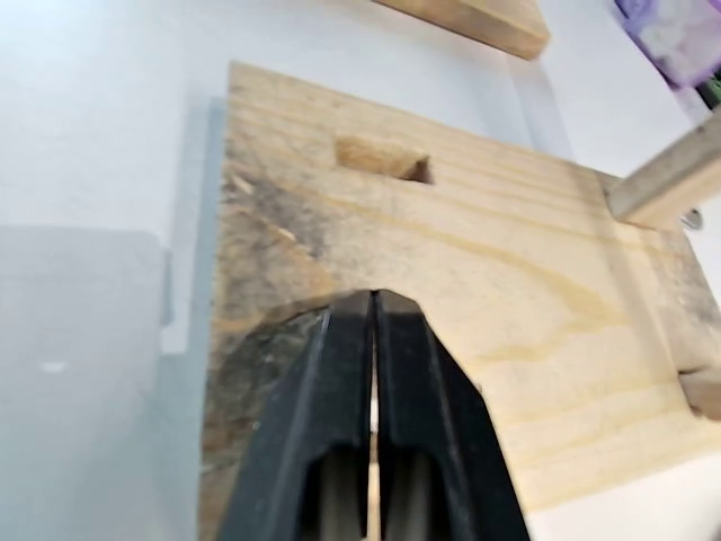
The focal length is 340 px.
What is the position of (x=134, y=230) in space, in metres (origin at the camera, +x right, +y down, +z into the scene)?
(-0.071, -0.018, 0.105)

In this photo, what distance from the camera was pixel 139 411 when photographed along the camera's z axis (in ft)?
0.300

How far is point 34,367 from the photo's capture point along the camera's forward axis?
0.087 metres

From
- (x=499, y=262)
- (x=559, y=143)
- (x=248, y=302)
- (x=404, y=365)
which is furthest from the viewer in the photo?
(x=559, y=143)

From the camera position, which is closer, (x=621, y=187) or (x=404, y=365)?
(x=404, y=365)

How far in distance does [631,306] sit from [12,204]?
221 millimetres

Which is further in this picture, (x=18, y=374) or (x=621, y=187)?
(x=621, y=187)

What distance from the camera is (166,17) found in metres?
0.137

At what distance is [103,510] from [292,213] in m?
0.091

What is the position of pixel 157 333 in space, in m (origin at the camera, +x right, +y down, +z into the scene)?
(-0.060, 0.013, 0.098)

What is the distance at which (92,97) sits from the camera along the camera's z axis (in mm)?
115

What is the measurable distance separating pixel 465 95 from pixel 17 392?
23.2 cm

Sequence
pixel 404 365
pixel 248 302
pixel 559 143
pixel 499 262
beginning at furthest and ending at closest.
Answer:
pixel 559 143 > pixel 499 262 > pixel 248 302 > pixel 404 365

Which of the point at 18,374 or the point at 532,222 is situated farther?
the point at 532,222

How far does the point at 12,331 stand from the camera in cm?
8.8

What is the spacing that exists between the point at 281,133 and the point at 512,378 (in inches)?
4.37

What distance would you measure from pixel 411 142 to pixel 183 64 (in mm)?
93

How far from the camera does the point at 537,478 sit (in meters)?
0.105

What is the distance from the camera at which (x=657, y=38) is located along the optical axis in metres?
0.355

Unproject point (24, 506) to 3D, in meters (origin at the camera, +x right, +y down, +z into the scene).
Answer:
(-0.080, 0.051, 0.077)

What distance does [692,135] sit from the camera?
0.472ft

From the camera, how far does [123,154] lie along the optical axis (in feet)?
0.368
